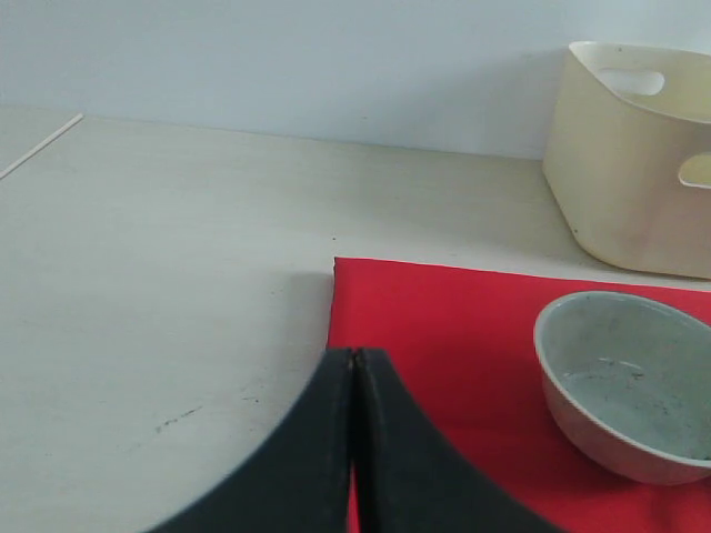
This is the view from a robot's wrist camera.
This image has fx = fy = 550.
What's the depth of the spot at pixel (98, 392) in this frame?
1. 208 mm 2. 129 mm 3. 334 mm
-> 3
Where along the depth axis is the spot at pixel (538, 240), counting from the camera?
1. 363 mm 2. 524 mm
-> 2
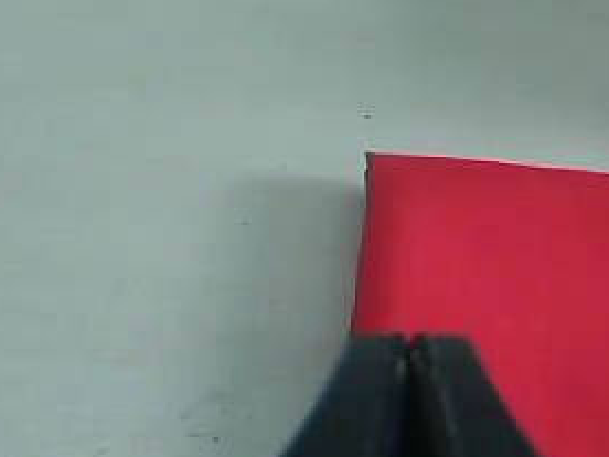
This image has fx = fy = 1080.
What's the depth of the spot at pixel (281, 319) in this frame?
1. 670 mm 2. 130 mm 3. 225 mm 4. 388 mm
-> 4
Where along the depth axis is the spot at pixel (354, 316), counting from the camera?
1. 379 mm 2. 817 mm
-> 1
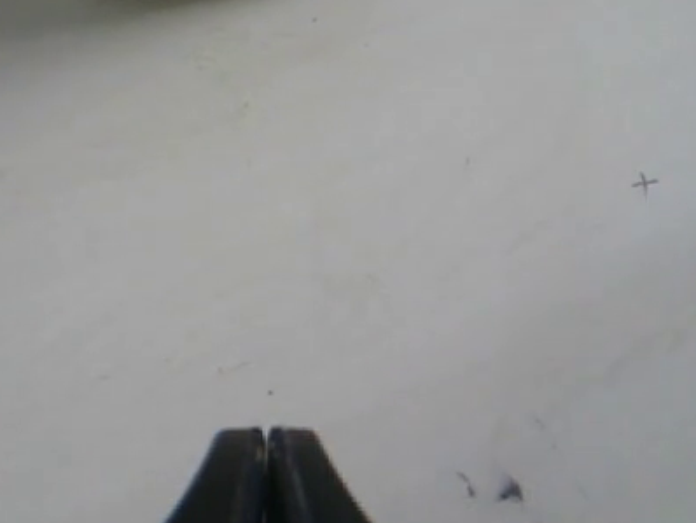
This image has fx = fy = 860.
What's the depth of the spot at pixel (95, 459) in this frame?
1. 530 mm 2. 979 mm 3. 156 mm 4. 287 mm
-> 4
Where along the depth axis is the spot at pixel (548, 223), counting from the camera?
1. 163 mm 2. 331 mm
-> 2
